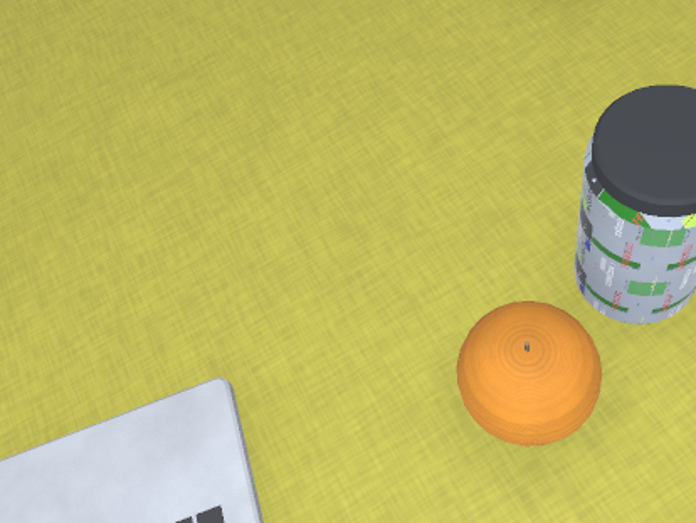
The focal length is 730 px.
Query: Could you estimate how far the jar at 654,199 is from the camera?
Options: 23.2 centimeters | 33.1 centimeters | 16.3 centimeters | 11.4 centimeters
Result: 33.1 centimeters
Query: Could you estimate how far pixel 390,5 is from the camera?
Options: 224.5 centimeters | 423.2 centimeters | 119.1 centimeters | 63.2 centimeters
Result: 63.2 centimeters
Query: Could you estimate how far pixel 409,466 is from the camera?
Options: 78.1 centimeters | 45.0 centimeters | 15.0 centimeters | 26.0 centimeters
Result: 45.0 centimeters
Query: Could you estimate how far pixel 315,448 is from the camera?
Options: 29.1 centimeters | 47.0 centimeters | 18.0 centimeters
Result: 47.0 centimeters
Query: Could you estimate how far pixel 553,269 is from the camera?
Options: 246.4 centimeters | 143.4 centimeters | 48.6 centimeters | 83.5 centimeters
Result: 48.6 centimeters
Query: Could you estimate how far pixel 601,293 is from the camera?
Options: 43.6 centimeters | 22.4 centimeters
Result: 43.6 centimeters
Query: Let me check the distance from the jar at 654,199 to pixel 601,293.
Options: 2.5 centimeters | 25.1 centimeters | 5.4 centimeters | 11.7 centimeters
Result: 11.7 centimeters
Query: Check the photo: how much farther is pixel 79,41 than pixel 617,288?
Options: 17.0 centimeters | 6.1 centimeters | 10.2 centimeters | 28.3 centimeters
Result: 28.3 centimeters
